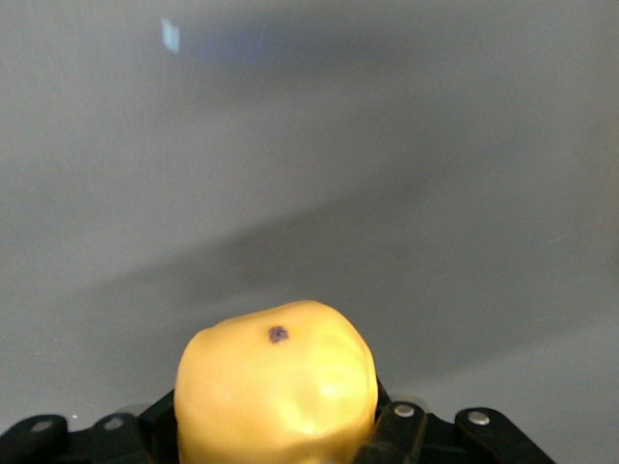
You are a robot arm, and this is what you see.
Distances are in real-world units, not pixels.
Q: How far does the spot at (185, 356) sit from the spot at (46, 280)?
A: Approx. 4.9 inches
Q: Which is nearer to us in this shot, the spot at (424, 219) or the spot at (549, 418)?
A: The spot at (424, 219)
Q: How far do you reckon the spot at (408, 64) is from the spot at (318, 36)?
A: Approx. 1.6 inches
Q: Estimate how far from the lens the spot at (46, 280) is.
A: Approx. 7.6 inches
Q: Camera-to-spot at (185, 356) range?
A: Approx. 4.5 inches
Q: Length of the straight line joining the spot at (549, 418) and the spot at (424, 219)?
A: Approx. 9.9 inches
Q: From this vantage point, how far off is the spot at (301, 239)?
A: Approx. 8.1 inches
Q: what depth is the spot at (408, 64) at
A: Approx. 6.8 inches
